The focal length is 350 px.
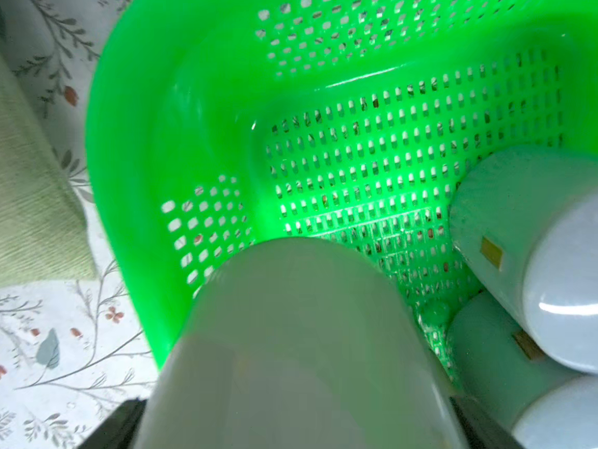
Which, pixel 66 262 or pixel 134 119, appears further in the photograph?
pixel 66 262

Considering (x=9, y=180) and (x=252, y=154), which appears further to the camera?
(x=252, y=154)

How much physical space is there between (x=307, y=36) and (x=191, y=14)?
0.050 m

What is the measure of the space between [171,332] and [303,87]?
13.2 centimetres

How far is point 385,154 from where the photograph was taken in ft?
0.652

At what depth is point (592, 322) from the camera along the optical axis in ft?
0.417

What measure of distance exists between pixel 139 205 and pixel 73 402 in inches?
8.78

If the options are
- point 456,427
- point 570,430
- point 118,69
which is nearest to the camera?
point 456,427

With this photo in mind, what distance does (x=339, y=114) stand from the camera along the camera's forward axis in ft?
0.650

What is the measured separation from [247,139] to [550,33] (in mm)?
167

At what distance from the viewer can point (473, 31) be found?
17.0 centimetres

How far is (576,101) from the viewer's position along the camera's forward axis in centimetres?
18.4

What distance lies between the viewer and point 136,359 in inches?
10.02

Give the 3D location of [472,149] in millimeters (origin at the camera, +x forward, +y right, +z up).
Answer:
(194, 99, 40)

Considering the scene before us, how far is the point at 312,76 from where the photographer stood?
18.2cm

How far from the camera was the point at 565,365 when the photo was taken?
138 millimetres

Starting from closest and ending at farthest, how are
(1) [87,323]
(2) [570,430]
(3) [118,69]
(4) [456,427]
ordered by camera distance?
(4) [456,427] < (3) [118,69] < (2) [570,430] < (1) [87,323]

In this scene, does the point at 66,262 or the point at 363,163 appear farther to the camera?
the point at 363,163

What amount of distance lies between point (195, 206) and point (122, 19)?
2.77 inches

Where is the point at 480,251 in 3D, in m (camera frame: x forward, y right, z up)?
(0.167, 0.089, -0.012)

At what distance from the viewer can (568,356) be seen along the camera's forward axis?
0.134 metres

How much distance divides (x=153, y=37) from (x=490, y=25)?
15.7 centimetres

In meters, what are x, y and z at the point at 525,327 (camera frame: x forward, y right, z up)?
(0.138, 0.092, -0.039)
